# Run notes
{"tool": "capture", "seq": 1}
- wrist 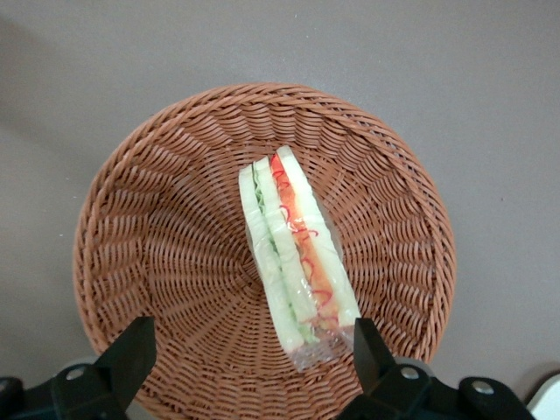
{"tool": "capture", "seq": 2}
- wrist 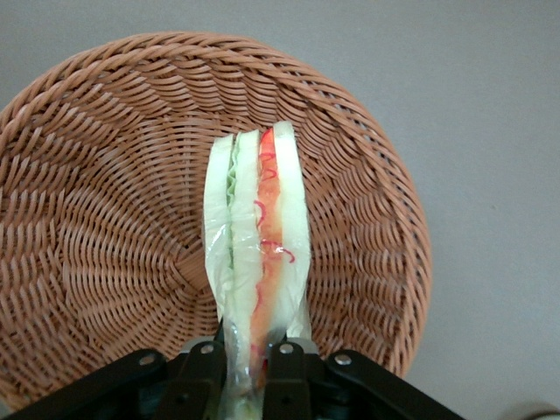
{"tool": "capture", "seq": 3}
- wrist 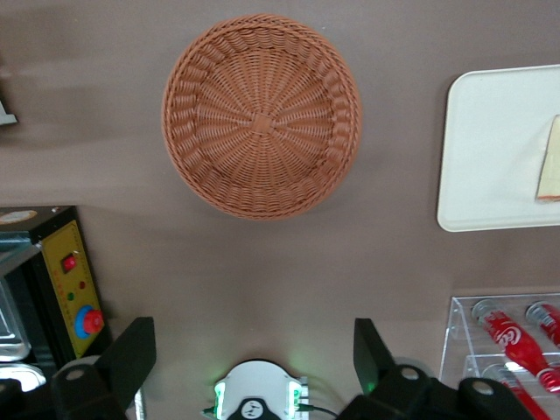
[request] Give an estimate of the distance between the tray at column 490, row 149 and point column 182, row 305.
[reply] ~627 millimetres
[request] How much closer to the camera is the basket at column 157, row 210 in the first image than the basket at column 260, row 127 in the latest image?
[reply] 241 millimetres
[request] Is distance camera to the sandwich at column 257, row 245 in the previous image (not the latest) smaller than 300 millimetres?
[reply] Yes
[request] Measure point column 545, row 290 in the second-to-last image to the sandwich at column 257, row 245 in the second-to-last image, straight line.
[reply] ~256 millimetres
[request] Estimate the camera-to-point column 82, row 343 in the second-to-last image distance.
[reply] ~254 millimetres
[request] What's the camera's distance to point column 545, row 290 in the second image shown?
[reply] ~267 millimetres
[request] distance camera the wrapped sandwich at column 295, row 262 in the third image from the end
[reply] ~204 millimetres
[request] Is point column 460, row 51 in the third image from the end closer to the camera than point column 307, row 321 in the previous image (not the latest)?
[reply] No
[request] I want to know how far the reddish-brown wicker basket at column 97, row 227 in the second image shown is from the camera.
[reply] ~243 millimetres
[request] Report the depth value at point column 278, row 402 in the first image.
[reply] ~299 millimetres
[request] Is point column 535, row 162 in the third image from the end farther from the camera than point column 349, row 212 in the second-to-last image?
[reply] Yes
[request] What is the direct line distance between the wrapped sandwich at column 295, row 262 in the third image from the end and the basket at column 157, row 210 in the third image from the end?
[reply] ~152 millimetres
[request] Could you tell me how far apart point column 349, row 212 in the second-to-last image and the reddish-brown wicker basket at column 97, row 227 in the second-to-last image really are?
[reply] ~181 millimetres
